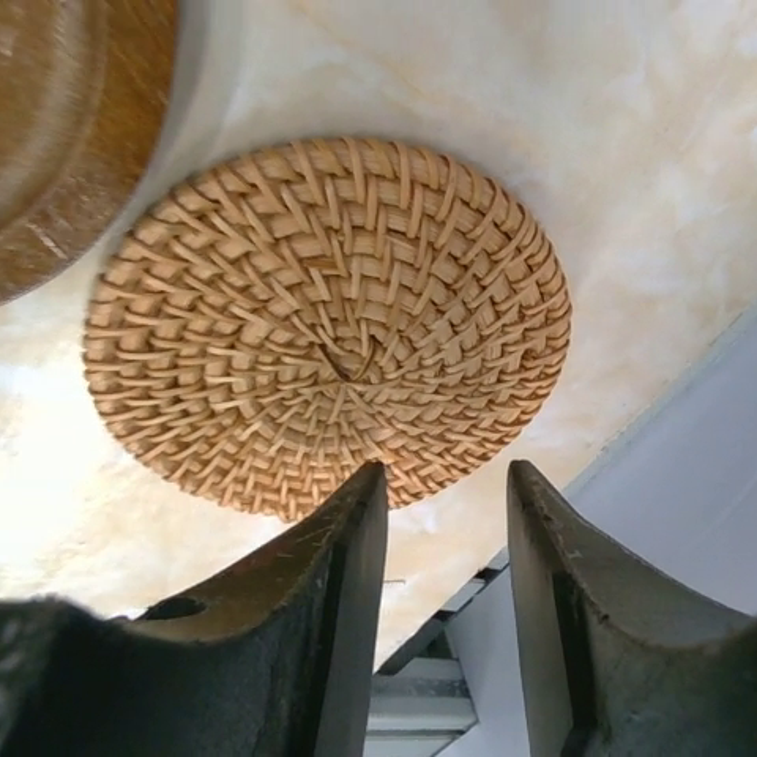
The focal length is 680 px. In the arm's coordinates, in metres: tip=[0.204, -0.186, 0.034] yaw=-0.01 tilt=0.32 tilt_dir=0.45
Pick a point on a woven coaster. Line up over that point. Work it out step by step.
Woven coaster: pixel (327, 331)
Spot straight below the gripper: (428, 427)
Offset right in the image ≈ -0.020 m
Offset up in the image ≈ 0.032 m
Image right, in the arm's axes = (cos(yaw), sin(yaw)) = (cos(-0.01), sin(-0.01)) = (1.000, -0.010)
Image up, in the arm's axes = (-sin(yaw), cos(yaw)) = (0.010, 1.000)
Move = offset right · image right + offset up · image up = -0.020 · (1.000, -0.010) + 0.032 · (0.010, 1.000) = (-0.020, 0.032) m
Goal = tip + move = (0.204, -0.186) + (-0.020, 0.032) = (0.184, -0.154) m
Length of the move = √((-0.020)² + 0.032²) = 0.038 m
Already lined up (within 0.02 m)? 0.038 ≥ 0.02, so no
